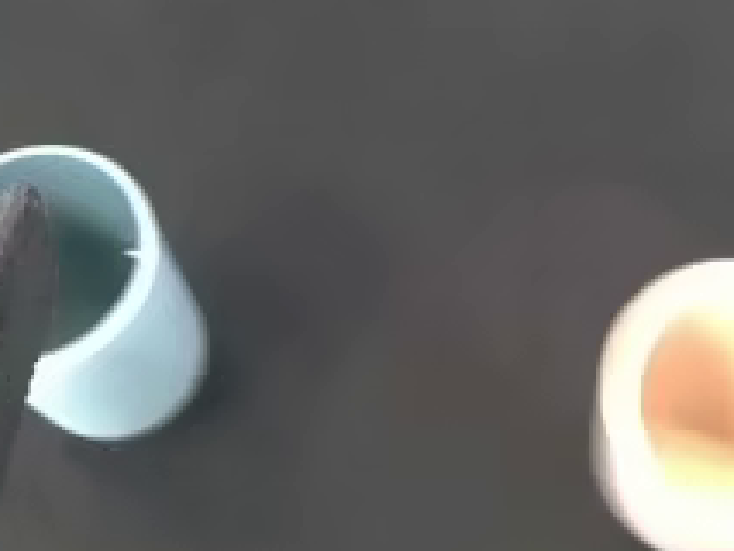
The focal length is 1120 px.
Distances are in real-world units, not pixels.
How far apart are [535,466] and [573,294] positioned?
0.07 m

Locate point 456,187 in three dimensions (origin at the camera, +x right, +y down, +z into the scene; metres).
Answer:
(0.036, -0.034, 0.442)

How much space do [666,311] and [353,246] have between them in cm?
15.2

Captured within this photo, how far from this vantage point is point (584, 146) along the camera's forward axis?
1.463 feet

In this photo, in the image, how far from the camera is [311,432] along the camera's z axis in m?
0.41

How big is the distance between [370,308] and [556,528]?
0.11m

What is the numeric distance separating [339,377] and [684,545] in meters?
0.14

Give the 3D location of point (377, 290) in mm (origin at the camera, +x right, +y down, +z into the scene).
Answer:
(4, 6, 427)

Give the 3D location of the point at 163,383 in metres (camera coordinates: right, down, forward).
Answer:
(-0.069, 0.037, 0.383)

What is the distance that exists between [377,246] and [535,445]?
9.8cm

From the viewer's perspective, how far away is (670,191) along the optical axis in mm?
436

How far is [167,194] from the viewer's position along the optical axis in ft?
1.47

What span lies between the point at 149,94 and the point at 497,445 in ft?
0.67

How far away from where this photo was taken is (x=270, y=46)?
0.47 m

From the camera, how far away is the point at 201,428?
410 mm

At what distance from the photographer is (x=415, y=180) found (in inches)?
17.48

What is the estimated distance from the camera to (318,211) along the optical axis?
1.446 ft

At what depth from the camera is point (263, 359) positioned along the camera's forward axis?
0.42 m
